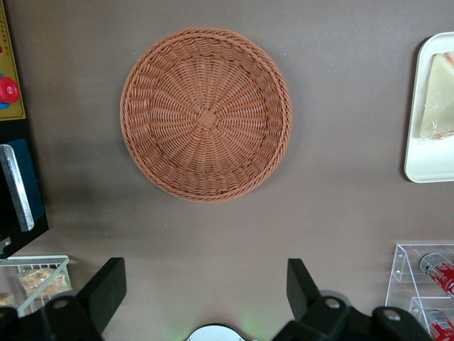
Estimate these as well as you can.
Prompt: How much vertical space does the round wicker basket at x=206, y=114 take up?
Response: 5.7 centimeters

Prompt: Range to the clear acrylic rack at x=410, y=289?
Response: 61.8 centimeters

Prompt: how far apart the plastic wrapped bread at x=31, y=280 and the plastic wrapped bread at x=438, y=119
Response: 87.9 centimeters

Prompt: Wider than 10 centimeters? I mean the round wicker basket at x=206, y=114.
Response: yes

